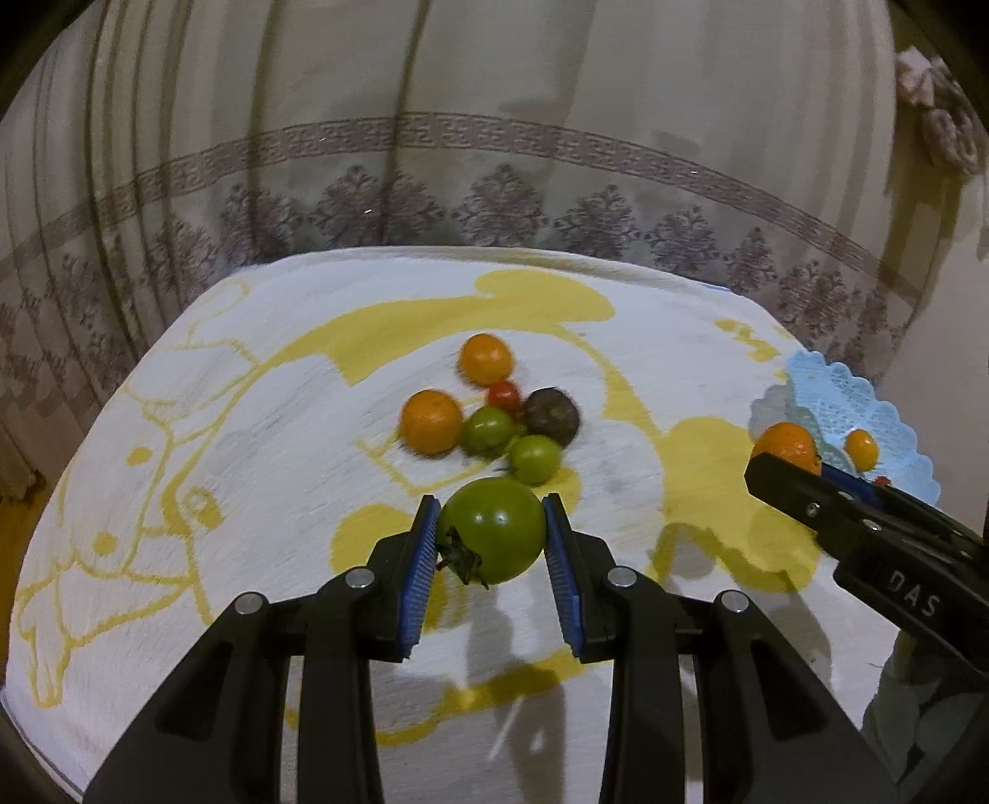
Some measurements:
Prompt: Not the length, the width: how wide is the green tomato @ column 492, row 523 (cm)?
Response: About 3.2 cm.

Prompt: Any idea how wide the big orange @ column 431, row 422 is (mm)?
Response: I'd say 36 mm.

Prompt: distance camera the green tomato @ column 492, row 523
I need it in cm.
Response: Around 10.1 cm.

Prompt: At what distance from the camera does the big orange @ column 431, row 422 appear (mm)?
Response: Maybe 214 mm.

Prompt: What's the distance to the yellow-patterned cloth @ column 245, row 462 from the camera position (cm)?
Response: 19.8 cm, roughly.

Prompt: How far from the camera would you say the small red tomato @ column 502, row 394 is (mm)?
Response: Somewhere near 247 mm.

